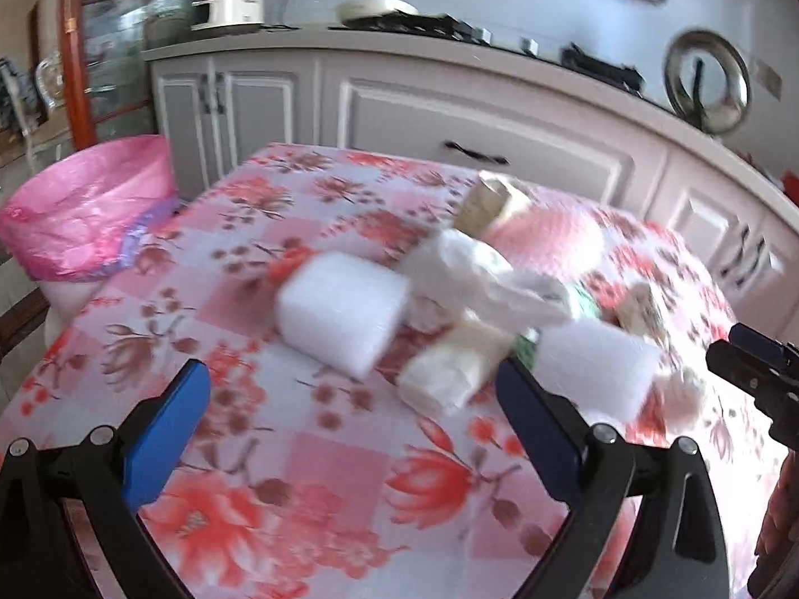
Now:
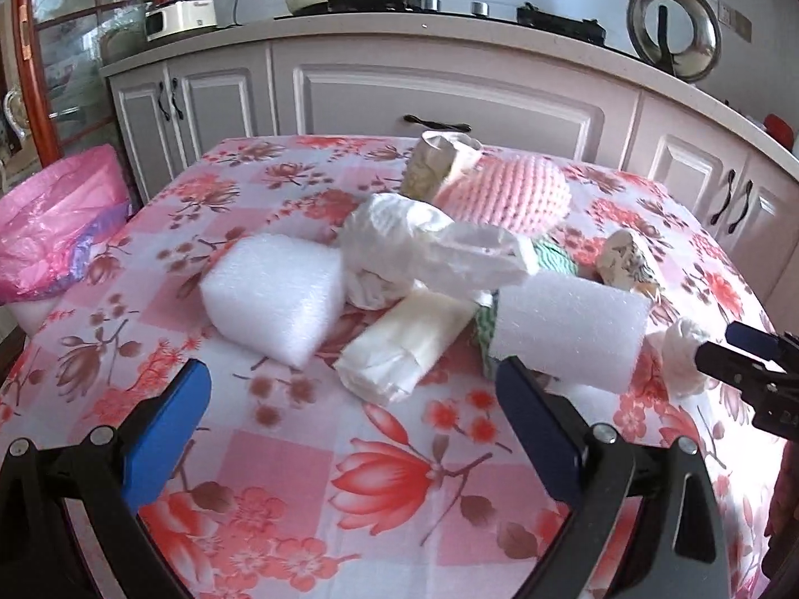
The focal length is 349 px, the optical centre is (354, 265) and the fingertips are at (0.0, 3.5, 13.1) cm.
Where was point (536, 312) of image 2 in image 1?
[570, 350]
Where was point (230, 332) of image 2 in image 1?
[299, 341]
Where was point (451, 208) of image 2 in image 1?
[501, 247]
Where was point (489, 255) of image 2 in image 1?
[542, 300]
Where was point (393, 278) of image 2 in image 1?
[448, 306]
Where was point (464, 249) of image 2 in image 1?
[522, 293]
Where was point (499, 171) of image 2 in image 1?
[546, 219]
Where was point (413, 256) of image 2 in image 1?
[476, 292]
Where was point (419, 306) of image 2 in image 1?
[469, 334]
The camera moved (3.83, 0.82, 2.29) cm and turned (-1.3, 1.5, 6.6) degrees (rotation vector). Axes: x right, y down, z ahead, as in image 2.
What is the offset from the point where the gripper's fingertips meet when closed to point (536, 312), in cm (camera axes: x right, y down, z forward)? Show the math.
Match in image 1: (570, 350)
Lens distortion: too large to triangulate
Depth ≈ 15.4 cm
Right of the camera ≈ 9.0 cm
Down from the camera ≈ 2.3 cm
From the fingertips = (right, down, depth) - fingertips = (9.0, 2.3, 15.4) - (0.0, 3.5, 13.1) = (9.0, -1.2, 2.3) cm
Is that point where the fingertips would close? no
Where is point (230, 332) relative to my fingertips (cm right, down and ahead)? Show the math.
Match in image 1: (299, 341)
Lens distortion: too large to triangulate
Depth ≈ 19.7 cm
Right of the camera ≈ -7.4 cm
Down from the camera ≈ 4.1 cm
From the fingertips = (right, down, depth) - fingertips = (-7.4, 4.1, 19.7) - (0.0, 3.5, 13.1) = (-7.4, 0.6, 6.6) cm
Is that point where the fingertips would close? no
